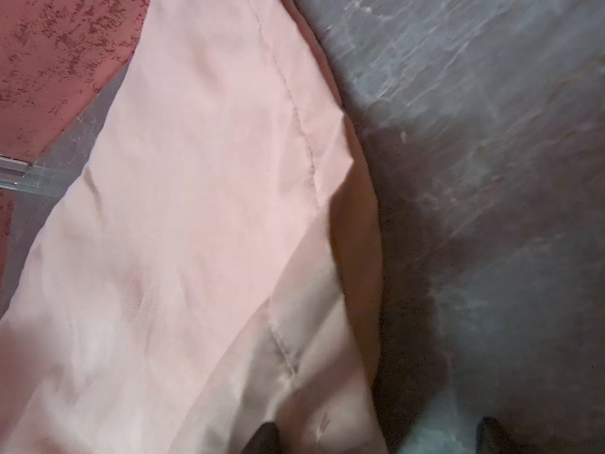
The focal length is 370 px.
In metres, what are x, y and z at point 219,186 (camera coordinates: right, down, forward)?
(-0.039, -0.019, 0.197)

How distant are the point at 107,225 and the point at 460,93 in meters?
0.27

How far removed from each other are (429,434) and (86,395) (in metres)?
0.26

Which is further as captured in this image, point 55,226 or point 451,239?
point 55,226

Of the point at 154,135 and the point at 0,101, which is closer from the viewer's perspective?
the point at 154,135

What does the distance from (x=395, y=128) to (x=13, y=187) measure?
737 mm

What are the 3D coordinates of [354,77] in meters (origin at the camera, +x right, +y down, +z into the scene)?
(0.021, -0.054, 0.145)

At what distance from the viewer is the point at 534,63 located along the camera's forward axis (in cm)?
9.3

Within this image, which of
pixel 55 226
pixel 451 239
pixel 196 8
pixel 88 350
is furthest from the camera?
pixel 55 226

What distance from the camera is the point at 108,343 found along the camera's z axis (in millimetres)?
268

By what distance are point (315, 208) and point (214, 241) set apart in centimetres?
6.9

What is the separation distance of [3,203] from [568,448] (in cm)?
80.9

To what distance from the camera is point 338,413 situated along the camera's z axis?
0.10 m

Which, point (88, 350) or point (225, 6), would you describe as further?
point (88, 350)

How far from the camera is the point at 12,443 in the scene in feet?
1.15

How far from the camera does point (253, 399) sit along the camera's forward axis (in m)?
0.10

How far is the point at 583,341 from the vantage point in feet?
0.25

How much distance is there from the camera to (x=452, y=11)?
0.12 meters

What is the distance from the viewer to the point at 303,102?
155 millimetres

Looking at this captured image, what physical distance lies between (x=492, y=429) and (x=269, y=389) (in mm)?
55

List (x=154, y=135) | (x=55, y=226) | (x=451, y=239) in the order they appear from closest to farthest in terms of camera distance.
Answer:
(x=451, y=239)
(x=154, y=135)
(x=55, y=226)

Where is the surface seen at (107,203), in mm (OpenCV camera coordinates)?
(-139, -16, 308)

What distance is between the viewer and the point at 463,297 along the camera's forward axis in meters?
0.10
